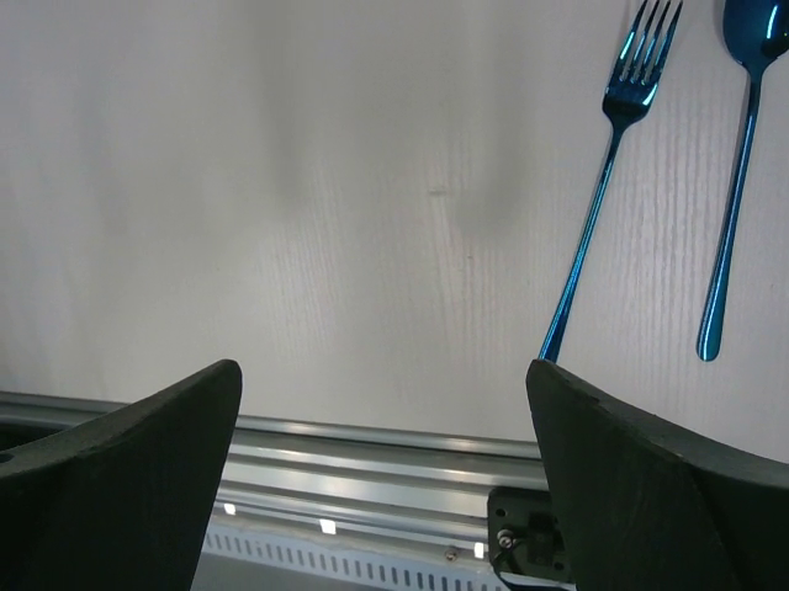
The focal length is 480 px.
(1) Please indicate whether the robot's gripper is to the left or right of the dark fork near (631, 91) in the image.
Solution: left
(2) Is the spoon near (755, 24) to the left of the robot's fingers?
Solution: no
